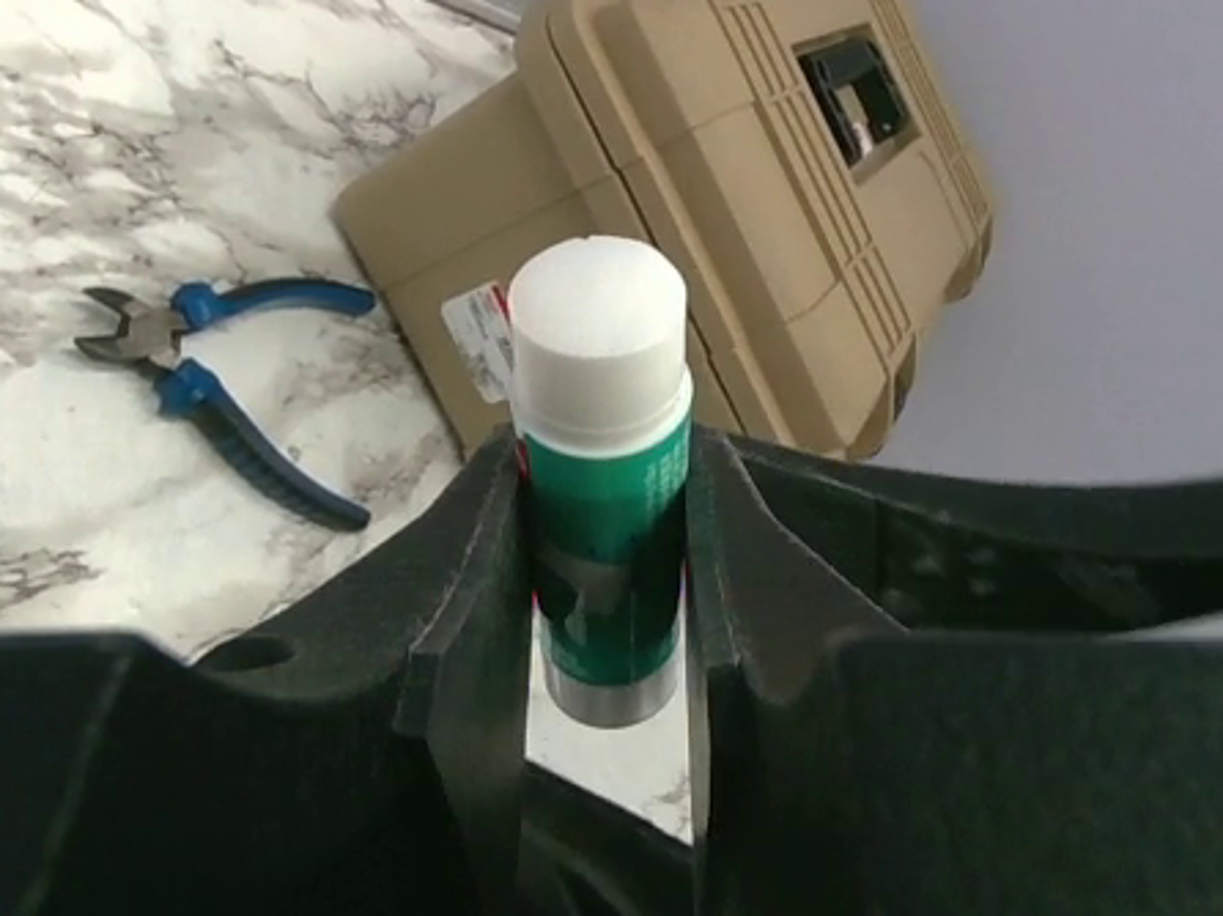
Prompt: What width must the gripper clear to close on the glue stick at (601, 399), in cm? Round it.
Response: 2 centimeters.

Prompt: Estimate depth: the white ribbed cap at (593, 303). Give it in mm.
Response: 106 millimeters.

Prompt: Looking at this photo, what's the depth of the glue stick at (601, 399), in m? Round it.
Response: 0.11 meters.

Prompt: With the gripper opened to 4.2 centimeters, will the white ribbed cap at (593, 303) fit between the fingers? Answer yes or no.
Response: Yes.

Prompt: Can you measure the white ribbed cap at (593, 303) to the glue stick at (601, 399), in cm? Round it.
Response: 1 centimeter.

